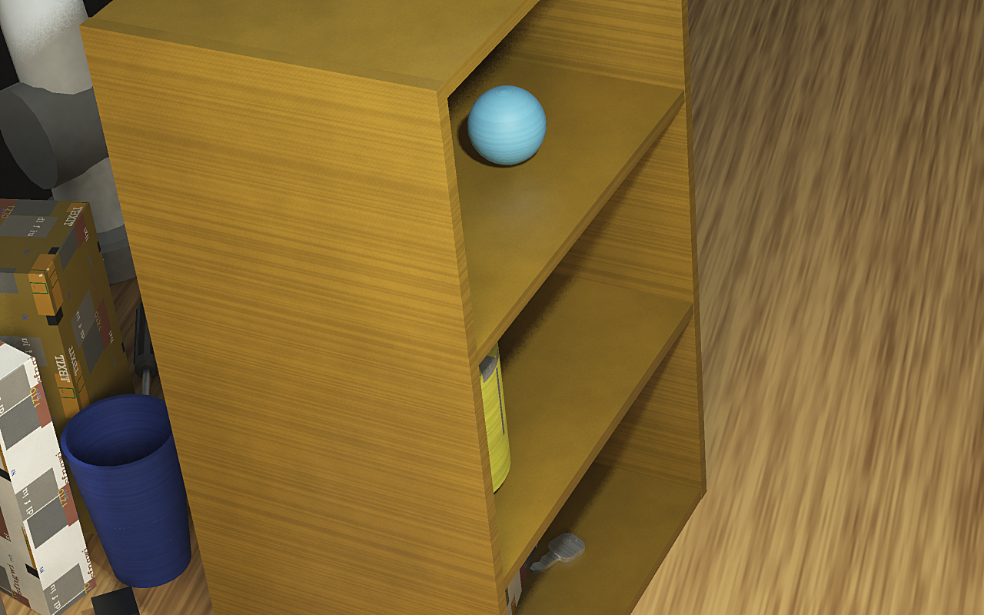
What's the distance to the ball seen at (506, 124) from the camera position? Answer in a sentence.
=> The camera sees the ball seen at (506, 124) at a depth of 1.05 meters.
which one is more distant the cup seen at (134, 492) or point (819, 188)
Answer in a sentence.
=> Of the two, the cup seen at (134, 492) and point (819, 188), the farther is point (819, 188).
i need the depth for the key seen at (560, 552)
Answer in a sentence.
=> The key seen at (560, 552) has a depth from the camera of 1.25 meters.
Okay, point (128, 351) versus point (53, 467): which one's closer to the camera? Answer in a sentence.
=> Depth-wise, of point (128, 351) and point (53, 467), the nearer is point (53, 467).
